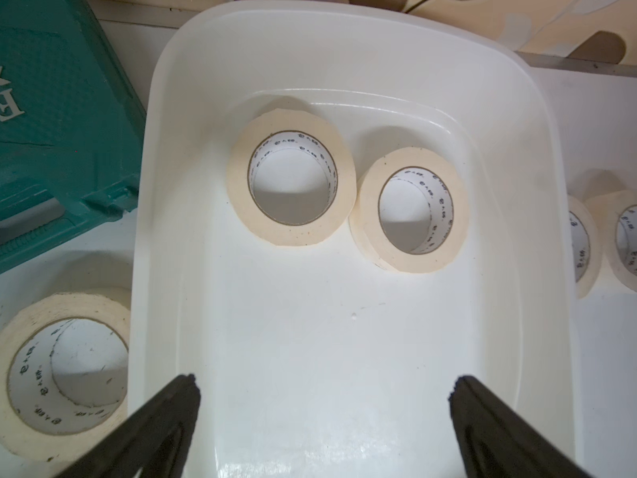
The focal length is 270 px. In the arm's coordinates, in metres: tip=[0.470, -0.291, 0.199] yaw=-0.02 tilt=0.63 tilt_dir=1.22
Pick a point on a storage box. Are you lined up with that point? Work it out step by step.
Storage box: at (157, 136)
Where the gripper would land if lowered vertically: (285, 314)
Error right in the picture ≈ -0.089 m
Error up in the picture ≈ 0.119 m
Picture right, in the arm's axes = (cos(yaw), sin(yaw)) = (cos(-0.02), sin(-0.02)) = (1.000, -0.020)
Picture up, in the arm's axes = (-sin(yaw), cos(yaw)) = (0.020, 1.000)
Move = error right · picture right + error up · picture up = -0.089 · (1.000, -0.020) + 0.119 · (0.020, 1.000) = (-0.087, 0.121) m
Goal = tip + move = (0.470, -0.291) + (-0.087, 0.121) = (0.383, -0.170) m
Length of the move = √((-0.087)² + 0.121²) = 0.149 m
Lined up (within 0.02 m)? 0.149 ≥ 0.02, so no
